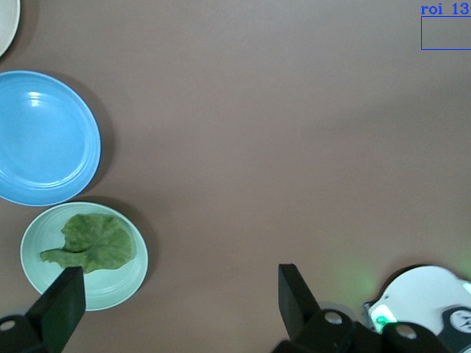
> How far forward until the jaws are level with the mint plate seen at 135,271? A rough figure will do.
36 cm
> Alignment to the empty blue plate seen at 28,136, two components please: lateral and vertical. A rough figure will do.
24 cm to the left, 4 cm up
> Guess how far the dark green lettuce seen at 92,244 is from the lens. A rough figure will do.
53 cm
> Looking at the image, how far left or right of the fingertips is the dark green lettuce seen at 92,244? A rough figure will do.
16 cm to the left
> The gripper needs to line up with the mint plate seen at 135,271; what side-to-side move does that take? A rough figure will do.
10 cm to the left
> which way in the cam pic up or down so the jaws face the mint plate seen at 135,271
down
